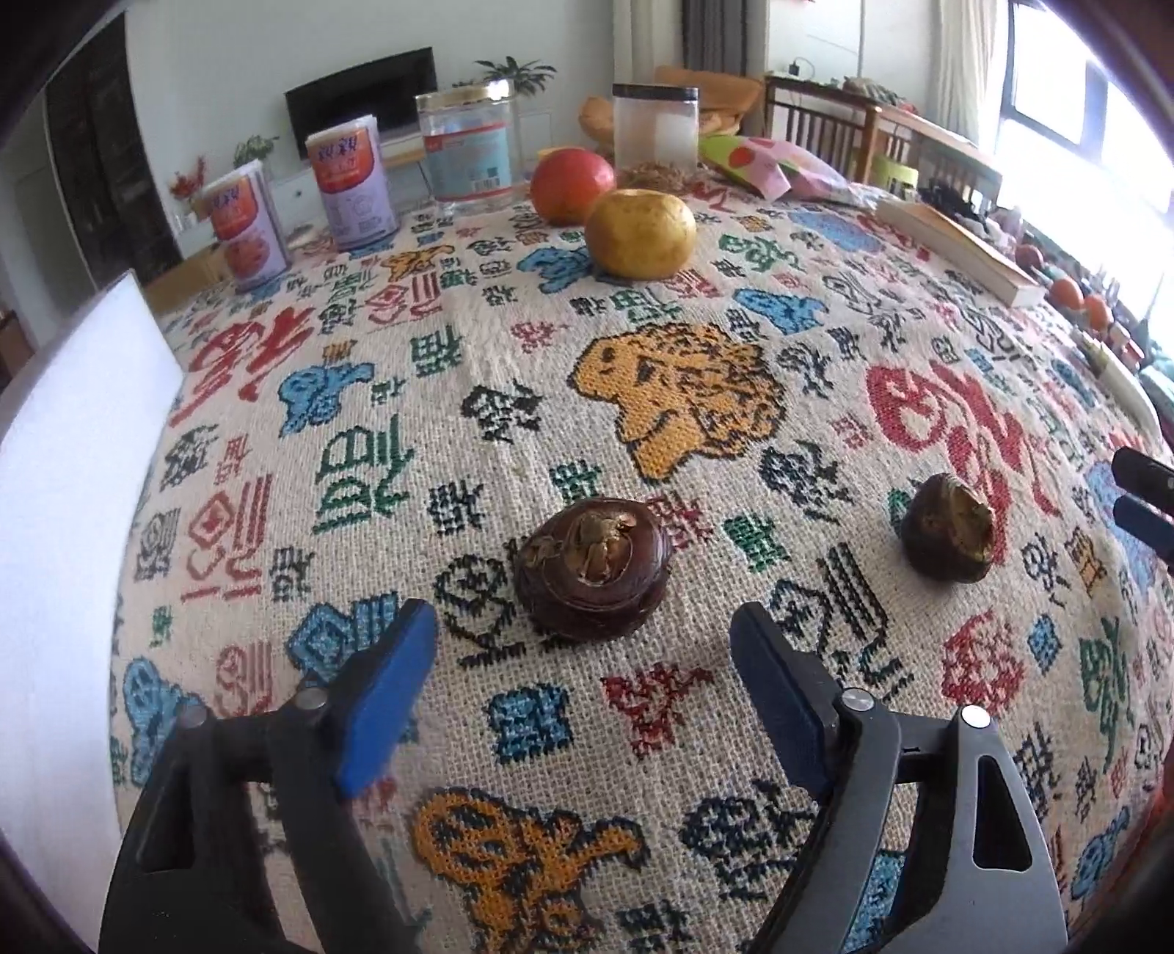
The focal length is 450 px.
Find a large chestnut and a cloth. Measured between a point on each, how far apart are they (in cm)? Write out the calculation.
Large chestnut: pixel (593, 571), depth ≈ 11.6 cm
Cloth: pixel (381, 419), depth ≈ 18.7 cm
Gap across the image ≈ 10.6 cm
Depth gap = 18.7 − 11.6 = 7.1 cm
Straight-line distance = √(gap across the image² + depth gap²) = √(10.6² + 7.1²) = 12.8 cm
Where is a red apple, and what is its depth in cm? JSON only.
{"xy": [572, 177], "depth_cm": 27.5}
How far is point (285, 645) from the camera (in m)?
0.12
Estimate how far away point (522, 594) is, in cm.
12.4
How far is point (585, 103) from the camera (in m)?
1.48
